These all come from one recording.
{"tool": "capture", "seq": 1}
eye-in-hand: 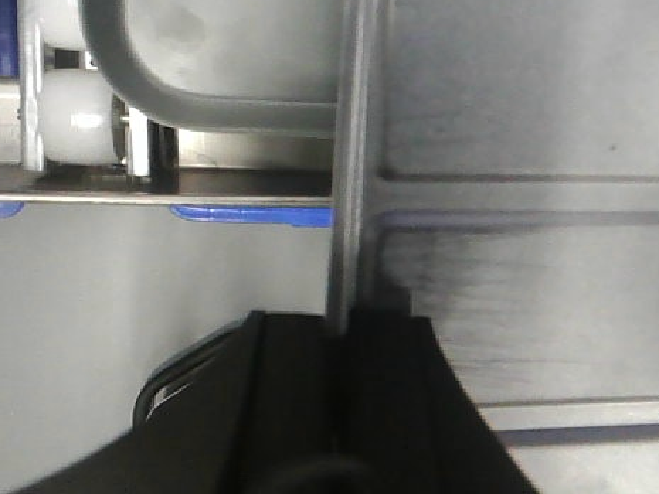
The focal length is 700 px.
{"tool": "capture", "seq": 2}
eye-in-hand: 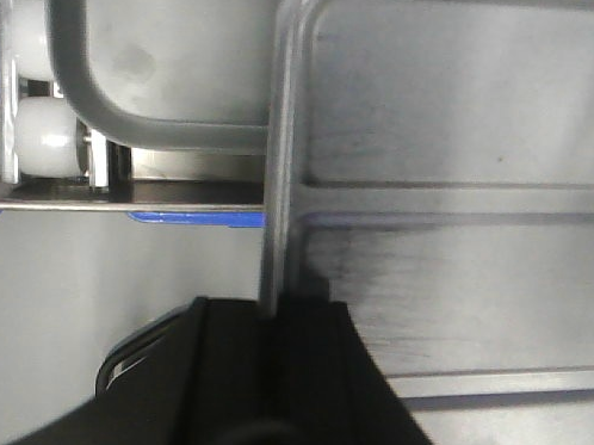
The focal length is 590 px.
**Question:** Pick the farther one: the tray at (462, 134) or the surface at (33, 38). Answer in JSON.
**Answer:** {"value": "surface at (33, 38)"}

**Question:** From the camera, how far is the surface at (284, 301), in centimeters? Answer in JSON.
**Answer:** {"value_cm": 11.5}

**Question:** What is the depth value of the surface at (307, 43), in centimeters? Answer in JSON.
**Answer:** {"value_cm": 12.4}

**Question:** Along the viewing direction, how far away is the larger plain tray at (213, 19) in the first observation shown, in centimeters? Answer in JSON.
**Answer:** {"value_cm": 22.8}

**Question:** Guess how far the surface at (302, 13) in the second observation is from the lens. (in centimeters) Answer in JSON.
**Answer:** {"value_cm": 12.0}

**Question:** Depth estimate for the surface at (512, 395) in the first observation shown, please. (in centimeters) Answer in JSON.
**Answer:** {"value_cm": 15.1}

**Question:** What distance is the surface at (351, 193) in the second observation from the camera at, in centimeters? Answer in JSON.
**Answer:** {"value_cm": 13.5}

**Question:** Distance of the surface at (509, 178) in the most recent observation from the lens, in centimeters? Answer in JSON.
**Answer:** {"value_cm": 14.4}

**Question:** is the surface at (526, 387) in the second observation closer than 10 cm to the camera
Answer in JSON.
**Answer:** {"value": false}

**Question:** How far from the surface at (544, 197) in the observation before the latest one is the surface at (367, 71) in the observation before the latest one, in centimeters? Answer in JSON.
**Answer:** {"value_cm": 4.5}

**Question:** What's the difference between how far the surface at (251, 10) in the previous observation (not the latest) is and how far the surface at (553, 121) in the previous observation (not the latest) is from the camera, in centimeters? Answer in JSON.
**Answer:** {"value_cm": 9.4}

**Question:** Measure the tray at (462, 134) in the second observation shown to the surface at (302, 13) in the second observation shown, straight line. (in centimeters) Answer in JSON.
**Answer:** {"value_cm": 4.7}

